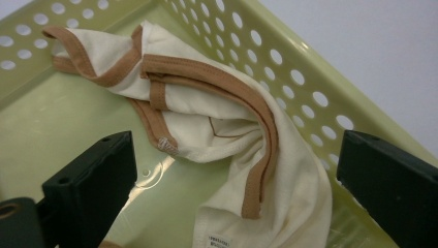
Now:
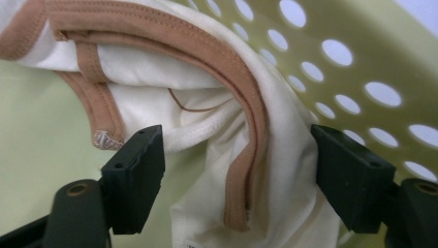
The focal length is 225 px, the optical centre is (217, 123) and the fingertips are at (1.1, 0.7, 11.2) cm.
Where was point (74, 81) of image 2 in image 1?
[140, 106]
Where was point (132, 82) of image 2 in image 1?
[185, 110]
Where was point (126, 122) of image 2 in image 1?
[174, 138]
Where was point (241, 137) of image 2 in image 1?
[258, 154]
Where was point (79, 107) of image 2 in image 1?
[139, 125]
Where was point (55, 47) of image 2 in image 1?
[134, 82]
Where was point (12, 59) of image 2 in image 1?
[107, 86]
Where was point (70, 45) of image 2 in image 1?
[146, 82]
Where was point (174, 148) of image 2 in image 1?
[206, 159]
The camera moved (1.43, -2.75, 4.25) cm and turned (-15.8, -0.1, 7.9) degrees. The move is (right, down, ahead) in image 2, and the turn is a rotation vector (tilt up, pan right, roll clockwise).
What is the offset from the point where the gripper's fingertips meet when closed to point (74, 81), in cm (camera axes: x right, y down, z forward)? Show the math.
Match in image 1: (140, 106)
Lens distortion: small
With the camera's turn undone = (140, 106) rotated by (15.8, 0.1, -7.9) degrees = (130, 53)
Parallax in x = 130 - 74 = 56 px
Pixels from centre = 130 - 217 = -87 px
Depth = (focal length · move right - pixels from centre · move ahead) / parallax = (225 · 1.43 - (-87) · 4.25) / 56 = (321.75 - (-369.75)) / 56 = 691.5 / 56 = 12.3 cm
Right of the camera = (x - centre x) · depth / focal length = (74 - 217) · 12.3 / 225 = -7.8 cm
Down from the camera = (y - centre y) · depth / focal length = (81 - 123) · 12.3 / 225 = -2.3 cm
Offset = (right, down, depth) - fingertips = (-7.8, -2.3, 12.3) - (1.1, 0.7, 11.2) = (-8.9, -3.0, 1.1) cm
Is that point where the fingertips would close? no
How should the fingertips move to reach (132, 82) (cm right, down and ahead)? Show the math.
Match in image 1: (185, 110)
Lens distortion: small
With the camera's turn undone = (185, 110) rotated by (15.8, 0.1, -7.9) degrees = (178, 50)
Parallax in x = 178 - 132 = 46 px
Pixels from centre = 178 - 217 = -39 px
Depth = (focal length · move right - pixels from centre · move ahead) / parallax = (225 · 1.43 - (-39) · 4.25) / 46 = (321.75 - (-165.75)) / 46 = 487.5 / 46 = 10.6 cm
Right of the camera = (x - centre x) · depth / focal length = (132 - 217) · 10.6 / 225 = -4.0 cm
Down from the camera = (y - centre y) · depth / focal length = (82 - 123) · 10.6 / 225 = -1.9 cm
Offset = (right, down, depth) - fingertips = (-4.0, -1.9, 10.6) - (1.1, 0.7, 11.2) = (-5.1, -2.6, -0.6) cm
Is that point where the fingertips would close? no
